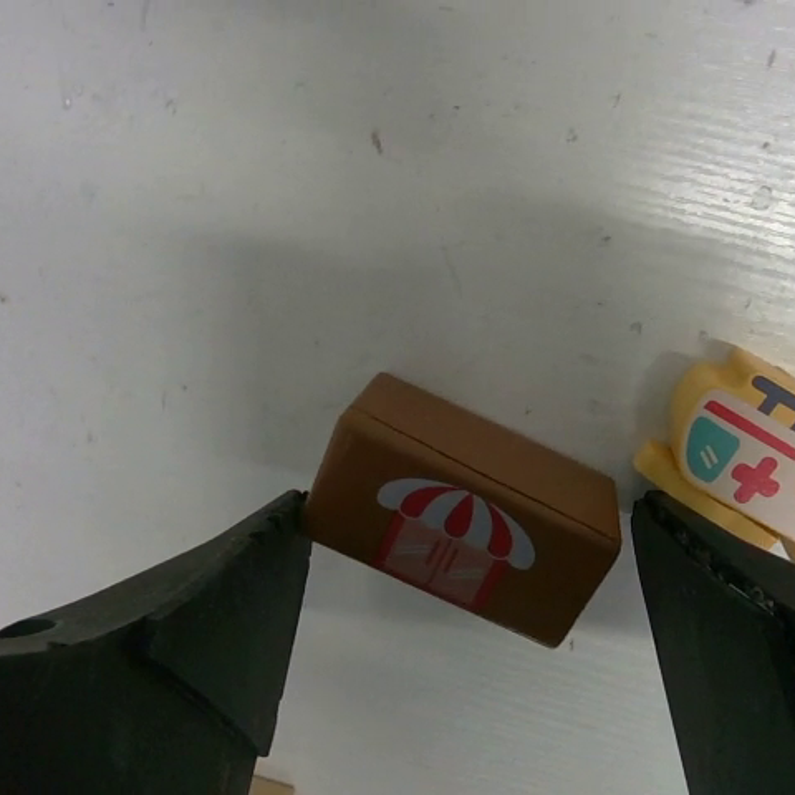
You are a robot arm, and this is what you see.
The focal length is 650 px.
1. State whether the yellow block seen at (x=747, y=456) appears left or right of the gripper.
right
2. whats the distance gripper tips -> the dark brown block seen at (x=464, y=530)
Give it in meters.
around 0.020 meters
